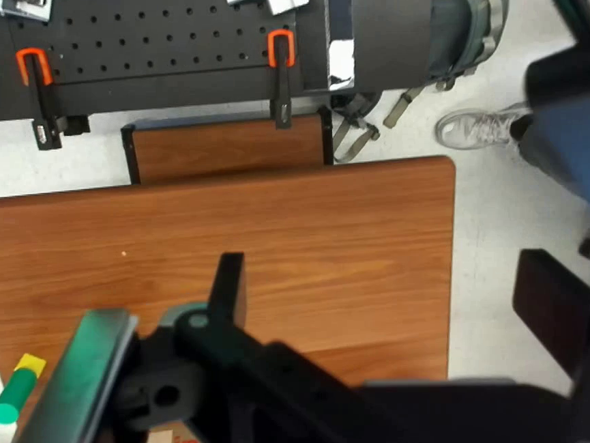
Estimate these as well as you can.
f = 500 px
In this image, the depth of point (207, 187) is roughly 0.579 metres.
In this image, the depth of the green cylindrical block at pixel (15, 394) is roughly 0.561 metres.
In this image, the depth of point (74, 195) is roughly 0.568 metres.
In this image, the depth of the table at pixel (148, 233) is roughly 0.591 metres.
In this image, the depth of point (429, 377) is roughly 0.708 metres.
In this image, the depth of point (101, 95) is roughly 0.561 metres.
